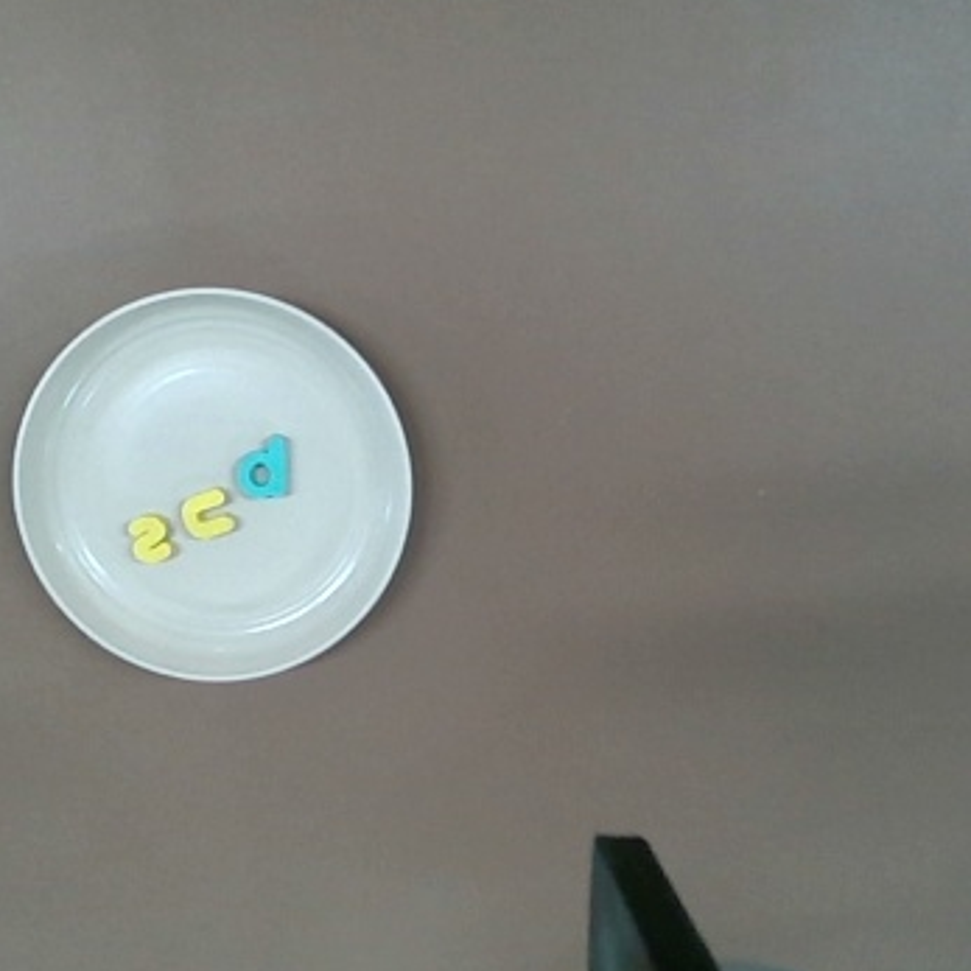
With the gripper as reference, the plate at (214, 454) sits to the left.
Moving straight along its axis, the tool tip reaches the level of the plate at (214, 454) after 15.6 in.
